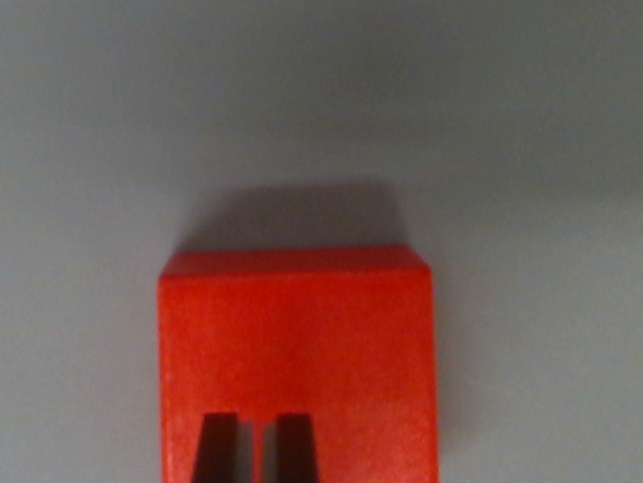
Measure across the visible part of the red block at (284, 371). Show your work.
Real size: about 4.4 cm
Edges: (160, 375), (432, 368)
Size in the image = sqrt((432 - 160)^2 + (375 - 368)^2) = 272 px
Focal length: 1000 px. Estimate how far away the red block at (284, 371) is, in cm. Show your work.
Distance = focal length * real size / size in the image = 1000 * 4.4 / 272 = 16.2 cm
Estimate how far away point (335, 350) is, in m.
0.163
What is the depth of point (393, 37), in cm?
18.1
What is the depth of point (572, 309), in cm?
18.3
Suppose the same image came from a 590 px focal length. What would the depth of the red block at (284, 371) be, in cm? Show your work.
Distance = focal length * real size / size in the image = 590 * 4.4 / 272 = 9.5 cm
